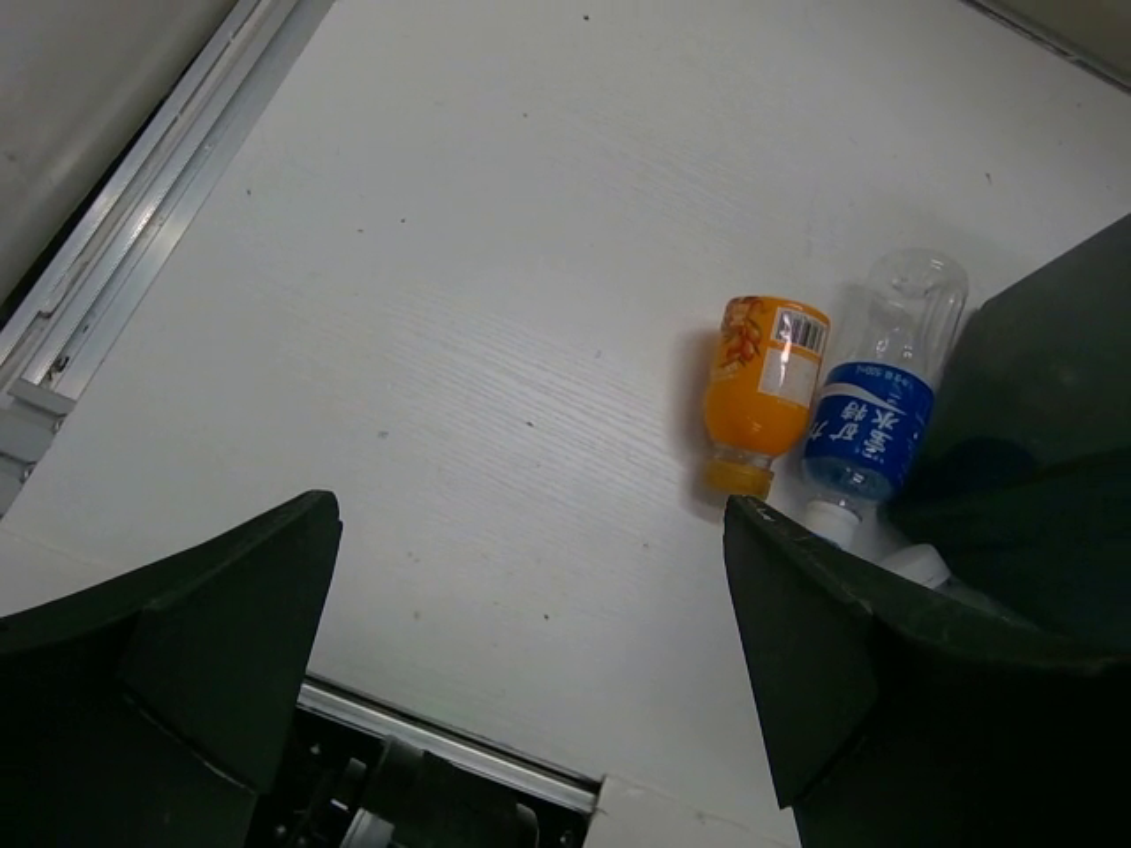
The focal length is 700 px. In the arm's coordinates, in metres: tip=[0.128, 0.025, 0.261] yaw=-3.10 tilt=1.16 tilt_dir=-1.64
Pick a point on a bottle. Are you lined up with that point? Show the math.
Bottle: pixel (771, 340)
Spot straight below the gripper: (430, 574)
Gap right in the image ~ 0.182 m
Gap up in the image ~ 0.133 m
Image right, in the arm's axes = (cos(yaw), sin(yaw)) = (cos(-3.10), sin(-3.10)) = (-0.999, -0.042)
Image up, in the arm's axes = (-sin(yaw), cos(yaw)) = (0.042, -0.999)
Move = gap right * image right + gap up * image up = 0.182 * (-0.999, -0.042) + 0.133 * (0.042, -0.999) = (-0.176, -0.141) m
Target = tip + move = (0.128, 0.025) + (-0.176, -0.141) = (-0.048, -0.116) m
Length of the move = sqrt((-0.176)**2 + (-0.141)**2) = 0.226 m
Lined up (within 0.02 m)? 0.226 >= 0.02, so no
